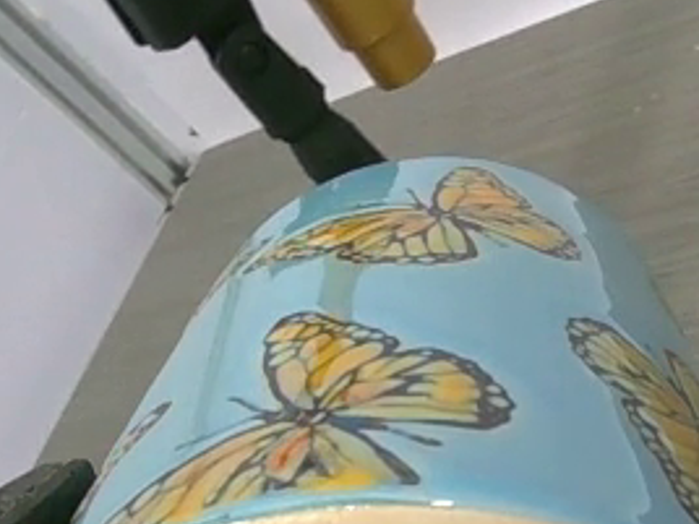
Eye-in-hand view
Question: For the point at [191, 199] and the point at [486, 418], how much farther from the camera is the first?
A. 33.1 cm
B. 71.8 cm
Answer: B

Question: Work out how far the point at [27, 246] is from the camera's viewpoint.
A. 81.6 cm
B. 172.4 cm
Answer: A

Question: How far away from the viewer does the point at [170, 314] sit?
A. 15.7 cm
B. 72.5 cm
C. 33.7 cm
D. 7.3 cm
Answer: B

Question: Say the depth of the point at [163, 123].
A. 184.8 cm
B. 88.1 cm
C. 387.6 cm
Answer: B

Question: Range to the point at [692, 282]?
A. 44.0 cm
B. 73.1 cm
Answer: A

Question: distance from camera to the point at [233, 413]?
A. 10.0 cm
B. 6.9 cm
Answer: A

